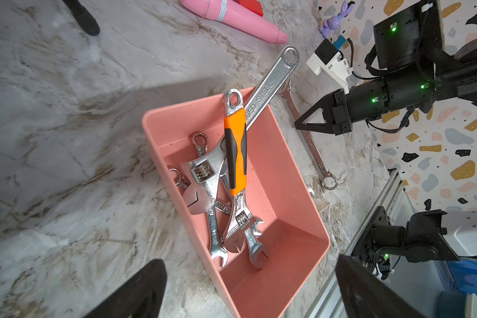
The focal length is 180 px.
Exercise: find the lateral displacement from the fingertips to the salmon-pink storage box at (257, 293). Answer in m.
0.007 meters to the right
Would moving the gripper 0.1 meters in its pointing direction leave it still before the salmon-pink storage box? Return a boolean.
false
Still short of the long adjustable wrench at (202, 169) after the jaws advance 0.1 meters straight ahead? Return a boolean.
true
lateral offset of the long adjustable wrench at (202, 169) from the gripper fingers, in m?
0.062 meters to the left
